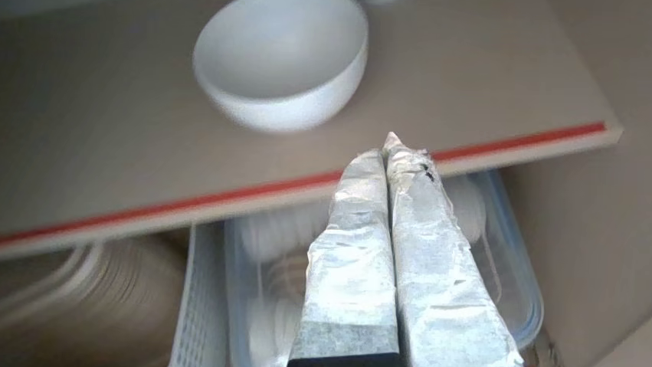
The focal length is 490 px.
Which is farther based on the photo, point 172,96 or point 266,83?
point 172,96

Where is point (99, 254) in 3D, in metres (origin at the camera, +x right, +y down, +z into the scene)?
(-0.208, 0.066, 0.457)

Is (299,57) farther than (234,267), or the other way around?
(234,267)

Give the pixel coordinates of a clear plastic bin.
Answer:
[505,248]

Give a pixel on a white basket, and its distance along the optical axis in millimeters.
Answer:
[191, 340], 569 millimeters

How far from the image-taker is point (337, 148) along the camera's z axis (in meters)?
0.348

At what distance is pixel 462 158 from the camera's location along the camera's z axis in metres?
0.326

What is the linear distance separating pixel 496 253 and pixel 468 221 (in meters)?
0.051

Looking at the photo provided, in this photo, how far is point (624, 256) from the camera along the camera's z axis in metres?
0.338

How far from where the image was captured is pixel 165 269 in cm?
57.2

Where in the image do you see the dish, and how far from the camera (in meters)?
(283,57), 0.374 meters

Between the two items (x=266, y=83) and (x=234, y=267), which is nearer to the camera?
(x=266, y=83)

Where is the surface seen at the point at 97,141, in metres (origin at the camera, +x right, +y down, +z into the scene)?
(-0.180, -0.033, 0.394)

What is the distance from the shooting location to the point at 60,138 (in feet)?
1.322

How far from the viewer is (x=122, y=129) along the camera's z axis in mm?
397

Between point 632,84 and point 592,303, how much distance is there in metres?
0.206

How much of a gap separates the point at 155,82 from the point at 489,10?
285 millimetres

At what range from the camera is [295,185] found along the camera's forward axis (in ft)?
1.107

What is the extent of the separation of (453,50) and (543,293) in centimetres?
29.7

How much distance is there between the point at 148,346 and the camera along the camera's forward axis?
557 mm
